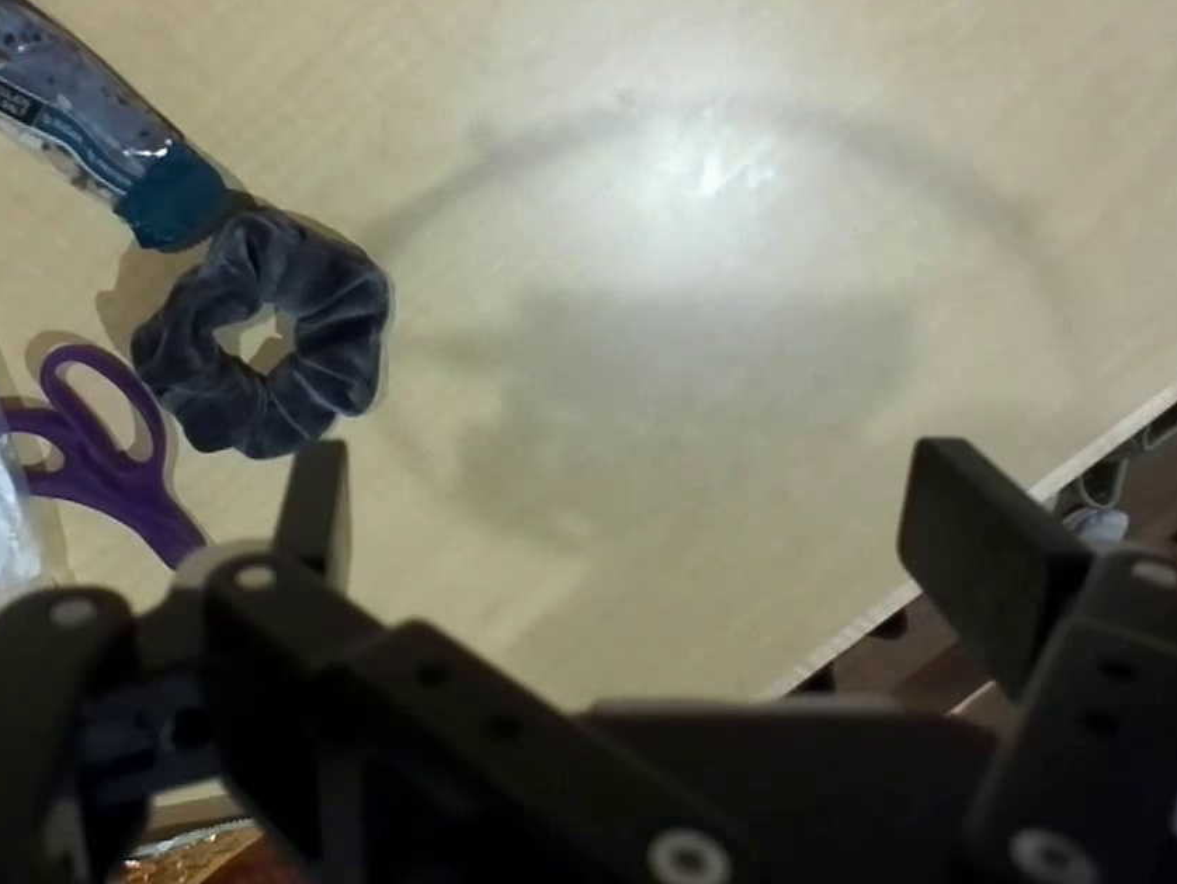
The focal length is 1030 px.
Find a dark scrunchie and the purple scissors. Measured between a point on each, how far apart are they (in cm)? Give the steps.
Dark scrunchie: pixel (333, 332), depth ≈ 40.1 cm
Purple scissors: pixel (124, 489), depth ≈ 42.5 cm
Gap in the image plane ≈ 10.9 cm
Depth gap = 42.5 - 40.1 = 2.4 cm
Total distance = √(gap in the image plane² + depth gap²) = √(10.9² + 2.4²) = 11.2 cm
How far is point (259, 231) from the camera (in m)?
0.373
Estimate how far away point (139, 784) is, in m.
0.112
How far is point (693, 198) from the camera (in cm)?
41.4
